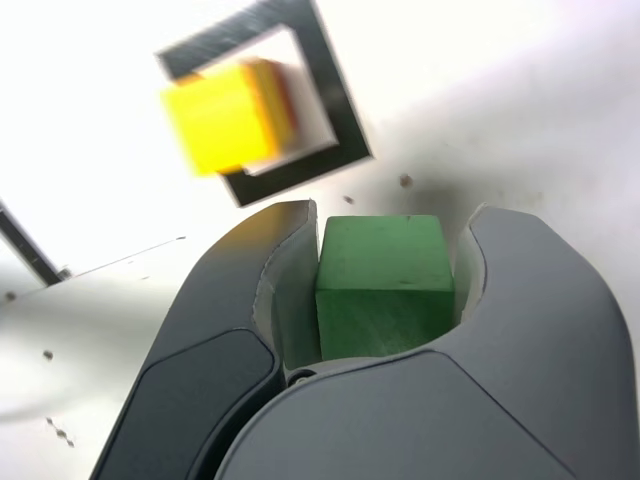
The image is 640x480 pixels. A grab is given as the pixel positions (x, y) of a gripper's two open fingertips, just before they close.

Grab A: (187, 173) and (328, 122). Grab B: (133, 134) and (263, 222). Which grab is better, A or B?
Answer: A

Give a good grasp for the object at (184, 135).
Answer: [[157, 64], [308, 170]]

